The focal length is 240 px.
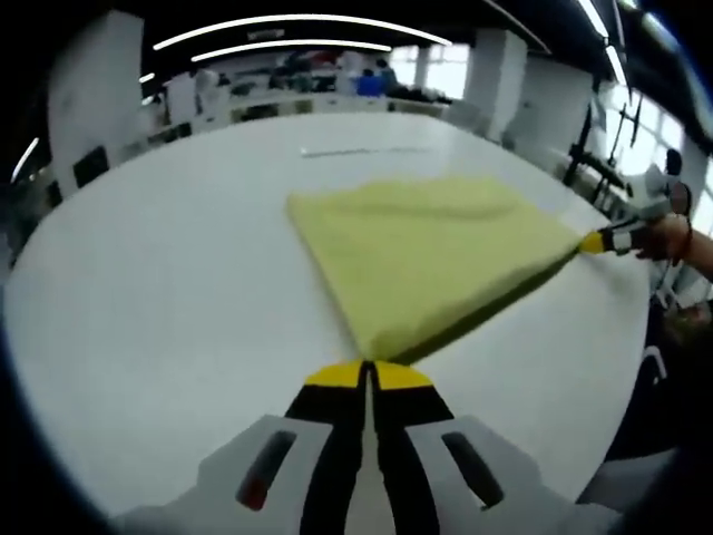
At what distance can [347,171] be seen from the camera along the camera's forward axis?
13.81 inches

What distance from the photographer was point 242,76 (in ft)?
12.274

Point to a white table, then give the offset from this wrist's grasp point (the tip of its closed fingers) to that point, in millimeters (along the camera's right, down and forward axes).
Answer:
[167,300], offset (-167, -18, 24)

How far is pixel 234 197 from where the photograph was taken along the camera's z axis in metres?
0.275

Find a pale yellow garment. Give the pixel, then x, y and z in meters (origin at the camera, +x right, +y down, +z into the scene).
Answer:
(429, 251), at (0.059, -0.010, 0.213)

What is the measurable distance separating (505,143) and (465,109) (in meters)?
1.268

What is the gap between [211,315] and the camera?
14.7cm

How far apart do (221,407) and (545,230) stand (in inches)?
16.35

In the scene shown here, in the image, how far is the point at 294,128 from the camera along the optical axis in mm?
595

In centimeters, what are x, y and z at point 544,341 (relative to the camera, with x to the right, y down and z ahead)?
(14.7, 6.5, 14.6)

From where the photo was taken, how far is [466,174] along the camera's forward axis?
0.394 meters

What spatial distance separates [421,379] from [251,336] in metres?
0.112

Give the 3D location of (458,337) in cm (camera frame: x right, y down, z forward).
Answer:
(6.5, 5.2, 15.1)

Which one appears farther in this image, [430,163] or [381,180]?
[430,163]

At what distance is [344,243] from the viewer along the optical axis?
8.43 inches

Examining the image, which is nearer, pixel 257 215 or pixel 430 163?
pixel 257 215

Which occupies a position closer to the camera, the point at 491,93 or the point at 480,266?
the point at 480,266

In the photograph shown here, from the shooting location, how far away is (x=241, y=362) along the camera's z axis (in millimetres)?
125

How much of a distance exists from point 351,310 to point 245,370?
0.268ft
